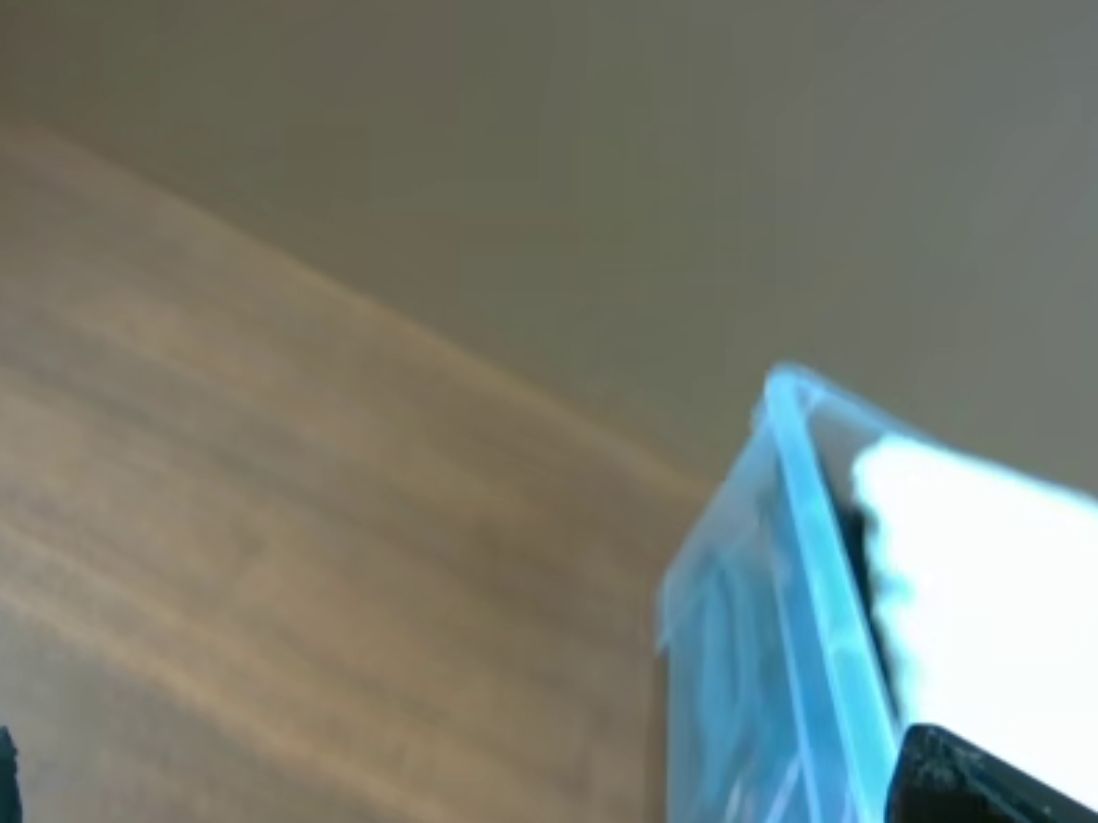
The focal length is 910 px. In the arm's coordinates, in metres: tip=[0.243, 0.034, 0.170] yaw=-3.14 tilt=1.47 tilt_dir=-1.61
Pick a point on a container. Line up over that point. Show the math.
Container: at (782, 729)
Spot straight below the gripper: below the picture
Error right in the picture ≈ 0.170 m
Error up in the picture ≈ 0.147 m
Picture right, in the arm's axes = (cos(yaw), sin(yaw)) = (cos(-3.14), sin(-3.14)) = (-1.000, -0.002)
Picture up, in the arm's axes = (-sin(yaw), cos(yaw)) = (0.002, -1.000)
Move = error right * picture right + error up * picture up = 0.170 * (-1.000, -0.002) + 0.147 * (0.002, -1.000) = (-0.170, -0.147) m
Target = tip + move = (0.243, 0.034) + (-0.170, -0.147) = (0.073, -0.113) m
Distance to move = sqrt((-0.170)^2 + (-0.147)^2) = 0.225 m
Lined up already (within 0.02 m)? 0.225 >= 0.02, so no
